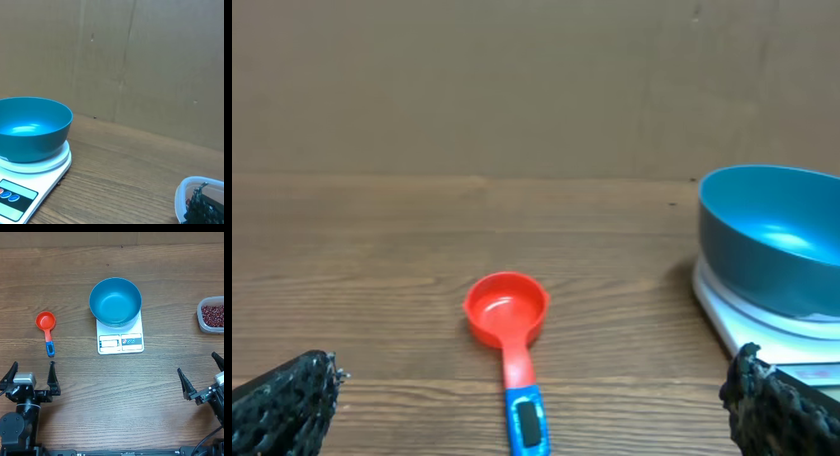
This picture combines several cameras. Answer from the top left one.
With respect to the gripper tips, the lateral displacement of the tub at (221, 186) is one hundred ninety-four millimetres right.
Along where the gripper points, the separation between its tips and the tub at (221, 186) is one hundred seventy-four millimetres.
